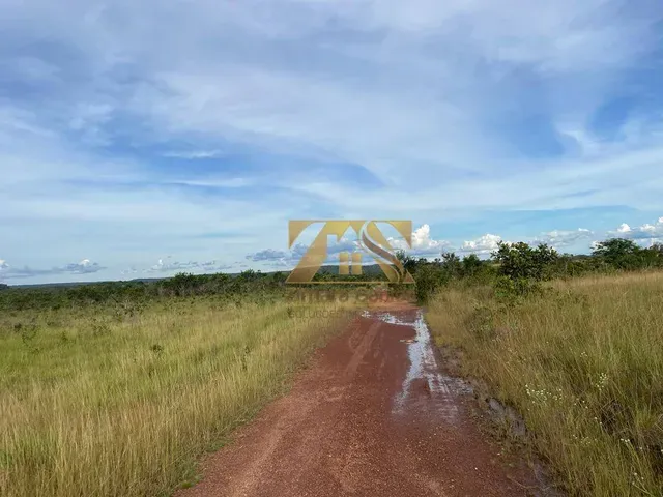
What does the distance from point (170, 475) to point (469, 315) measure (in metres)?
10.0

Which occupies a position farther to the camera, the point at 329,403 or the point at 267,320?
the point at 267,320

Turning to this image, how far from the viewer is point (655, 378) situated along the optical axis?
433 cm

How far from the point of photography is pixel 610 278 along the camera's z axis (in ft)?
42.3

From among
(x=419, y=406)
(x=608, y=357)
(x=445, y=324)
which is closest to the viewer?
(x=608, y=357)

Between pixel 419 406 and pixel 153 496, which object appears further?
pixel 419 406

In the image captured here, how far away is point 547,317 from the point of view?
802 centimetres

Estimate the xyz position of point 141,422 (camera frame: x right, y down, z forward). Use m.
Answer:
(-2.21, 2.03, 4.86)

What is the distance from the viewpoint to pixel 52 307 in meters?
29.8

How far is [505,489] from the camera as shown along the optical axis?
3883 millimetres

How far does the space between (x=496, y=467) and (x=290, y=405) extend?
321 centimetres

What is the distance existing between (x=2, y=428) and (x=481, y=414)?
6.12 meters

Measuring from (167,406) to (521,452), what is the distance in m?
4.41

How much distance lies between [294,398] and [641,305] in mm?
6028

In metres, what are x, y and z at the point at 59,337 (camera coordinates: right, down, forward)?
(-8.69, 2.83, 13.33)

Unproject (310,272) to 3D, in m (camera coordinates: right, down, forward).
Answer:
(-1.30, 1.49, 25.59)

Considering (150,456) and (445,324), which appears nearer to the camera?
(150,456)

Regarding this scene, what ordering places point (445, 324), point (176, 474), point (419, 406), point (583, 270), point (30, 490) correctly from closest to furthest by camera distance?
1. point (30, 490)
2. point (176, 474)
3. point (419, 406)
4. point (445, 324)
5. point (583, 270)

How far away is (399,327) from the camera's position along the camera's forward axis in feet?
51.0

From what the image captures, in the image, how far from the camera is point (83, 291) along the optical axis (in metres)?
37.4

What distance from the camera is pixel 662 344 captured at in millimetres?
4941

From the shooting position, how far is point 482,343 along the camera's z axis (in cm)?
917

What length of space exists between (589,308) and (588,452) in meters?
4.64
